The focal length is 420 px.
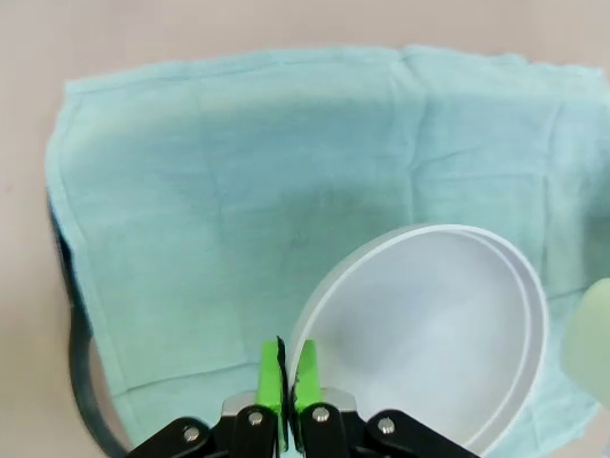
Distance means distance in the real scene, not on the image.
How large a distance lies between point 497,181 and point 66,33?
286 mm

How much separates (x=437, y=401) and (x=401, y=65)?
18.7 cm

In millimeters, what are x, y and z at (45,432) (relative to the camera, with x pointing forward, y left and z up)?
(222, 180, -136)

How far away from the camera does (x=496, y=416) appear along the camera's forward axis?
17.3 centimetres

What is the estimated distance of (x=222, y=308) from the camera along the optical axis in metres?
0.230

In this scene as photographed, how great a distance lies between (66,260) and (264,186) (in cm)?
11.4

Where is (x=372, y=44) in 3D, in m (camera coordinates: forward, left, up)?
(0.239, -0.041, 0.115)

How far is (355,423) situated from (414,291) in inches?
3.14

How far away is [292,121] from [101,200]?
0.354ft

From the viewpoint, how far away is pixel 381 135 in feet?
0.754

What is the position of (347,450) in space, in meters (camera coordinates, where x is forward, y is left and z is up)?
(0.090, -0.010, -0.053)

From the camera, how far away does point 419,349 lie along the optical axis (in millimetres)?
181

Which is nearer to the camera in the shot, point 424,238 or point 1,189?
point 424,238

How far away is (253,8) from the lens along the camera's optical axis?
22.0 centimetres

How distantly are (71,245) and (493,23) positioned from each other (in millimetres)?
307

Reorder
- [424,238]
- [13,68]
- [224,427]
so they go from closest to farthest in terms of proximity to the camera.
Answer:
[224,427]
[424,238]
[13,68]

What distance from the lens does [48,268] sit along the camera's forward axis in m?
0.213

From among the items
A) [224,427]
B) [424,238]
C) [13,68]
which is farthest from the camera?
[13,68]

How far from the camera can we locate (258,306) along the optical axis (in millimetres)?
235

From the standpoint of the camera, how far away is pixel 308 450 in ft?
0.300

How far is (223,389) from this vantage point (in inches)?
9.20

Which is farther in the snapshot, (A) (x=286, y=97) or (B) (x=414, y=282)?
(A) (x=286, y=97)

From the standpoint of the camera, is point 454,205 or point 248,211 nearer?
point 248,211
